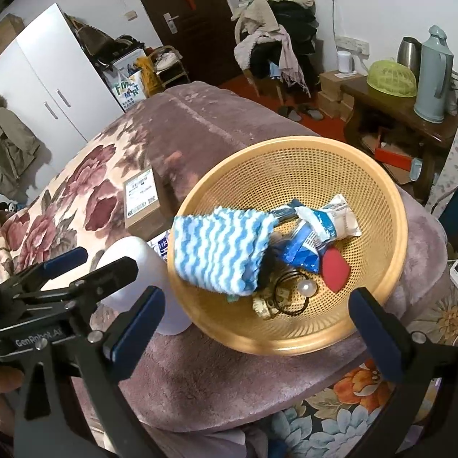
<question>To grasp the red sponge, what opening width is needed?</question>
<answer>35 mm</answer>
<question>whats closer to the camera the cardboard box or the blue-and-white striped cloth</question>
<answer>The blue-and-white striped cloth</answer>
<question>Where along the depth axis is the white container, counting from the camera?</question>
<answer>238 mm</answer>
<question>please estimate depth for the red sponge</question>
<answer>252 mm</answer>
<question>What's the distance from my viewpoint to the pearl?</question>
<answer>266 mm</answer>
